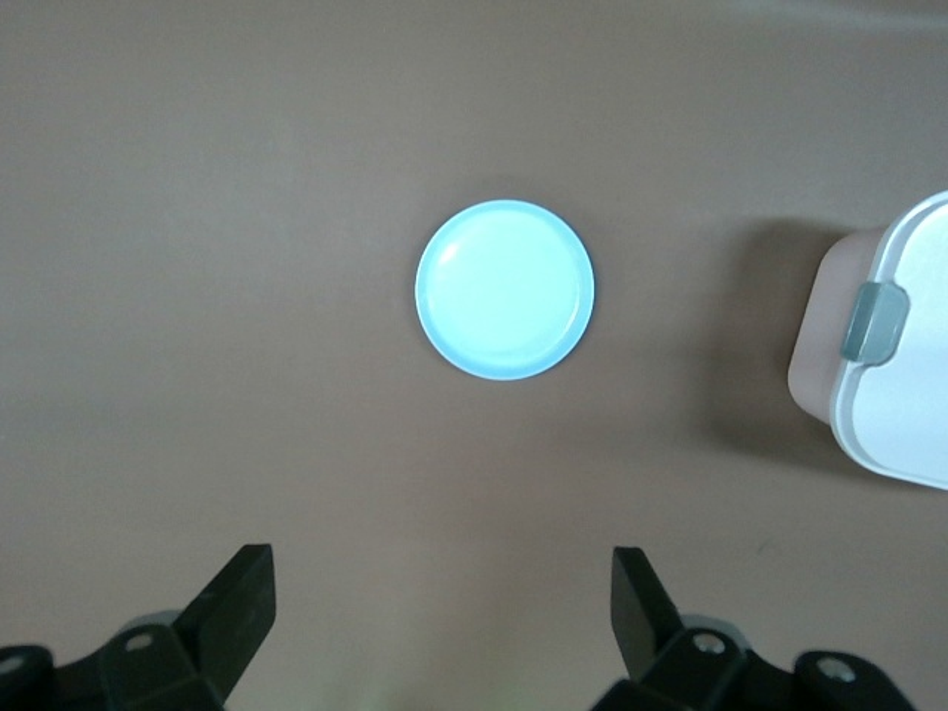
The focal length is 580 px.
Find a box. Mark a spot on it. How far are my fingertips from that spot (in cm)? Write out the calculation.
Where the fingertips would meet: pixel (442, 579), depth: about 16.4 cm
Box: pixel (889, 356), depth: about 45.7 cm
Ahead = object depth - fingertip depth = 45.7 - 16.4 = 29.3 cm
Right of the fingertips: about 34.0 cm
Down from the fingertips: about -6.7 cm
Distance = sqrt(ahead^2 + right^2 + down^2) = sqrt(29.3^2 + 34.0^2 + (-6.7)^2) = 45.4 cm
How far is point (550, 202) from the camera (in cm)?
60.2
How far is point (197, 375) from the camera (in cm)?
64.4
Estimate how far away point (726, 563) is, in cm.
65.4
